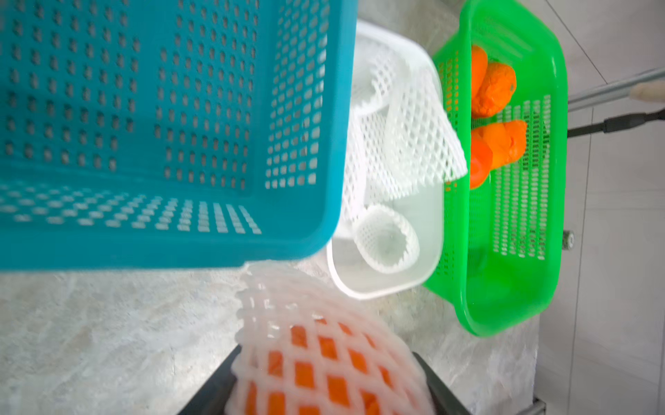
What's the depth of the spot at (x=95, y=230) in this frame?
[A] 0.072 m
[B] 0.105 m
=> [B] 0.105 m
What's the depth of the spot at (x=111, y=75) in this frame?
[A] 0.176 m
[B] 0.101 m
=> [A] 0.176 m
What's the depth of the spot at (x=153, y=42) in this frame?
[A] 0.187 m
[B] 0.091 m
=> [A] 0.187 m
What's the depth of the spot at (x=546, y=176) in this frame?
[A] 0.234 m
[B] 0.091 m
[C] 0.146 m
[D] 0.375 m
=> [D] 0.375 m
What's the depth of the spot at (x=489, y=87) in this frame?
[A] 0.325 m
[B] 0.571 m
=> [A] 0.325 m
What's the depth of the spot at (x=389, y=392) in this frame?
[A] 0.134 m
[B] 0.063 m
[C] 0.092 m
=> [B] 0.063 m
